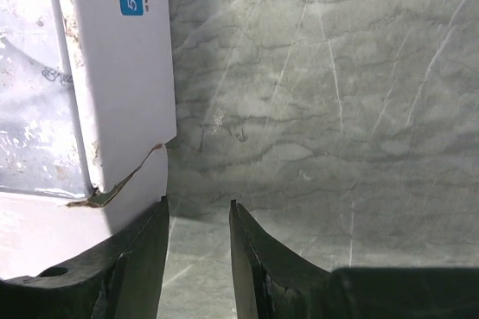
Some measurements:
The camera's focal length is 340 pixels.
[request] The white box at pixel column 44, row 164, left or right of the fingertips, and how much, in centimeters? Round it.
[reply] About 5 centimeters left, I think.
